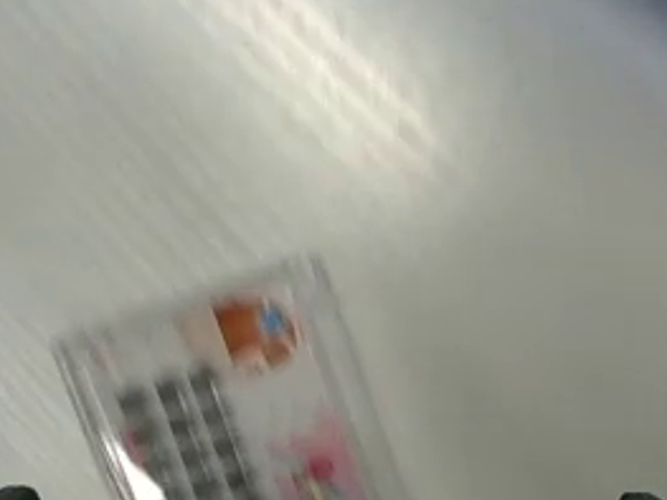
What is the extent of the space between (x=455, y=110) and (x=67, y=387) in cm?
11.2

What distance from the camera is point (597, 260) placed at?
225 mm

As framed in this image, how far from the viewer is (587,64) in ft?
0.737

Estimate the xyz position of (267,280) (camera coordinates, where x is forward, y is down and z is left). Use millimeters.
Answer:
(234, 7, 15)

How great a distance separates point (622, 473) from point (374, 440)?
5.8 centimetres

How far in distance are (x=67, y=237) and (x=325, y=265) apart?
6.2 centimetres

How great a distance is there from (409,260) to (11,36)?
106mm

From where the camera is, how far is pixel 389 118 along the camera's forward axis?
230 mm

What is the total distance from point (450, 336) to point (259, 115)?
0.067 meters

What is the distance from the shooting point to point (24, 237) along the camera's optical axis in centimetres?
24.1

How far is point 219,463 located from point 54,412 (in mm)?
42

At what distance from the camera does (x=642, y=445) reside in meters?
0.223

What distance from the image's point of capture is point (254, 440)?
23.4 cm

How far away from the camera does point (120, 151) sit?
0.238 m

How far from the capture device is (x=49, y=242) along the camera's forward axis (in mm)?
240

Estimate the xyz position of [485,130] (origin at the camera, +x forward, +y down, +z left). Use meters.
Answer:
(0.227, -0.026, -0.034)

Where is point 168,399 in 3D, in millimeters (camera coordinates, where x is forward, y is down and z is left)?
(237, 36, 39)

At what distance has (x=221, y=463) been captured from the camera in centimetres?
23.5
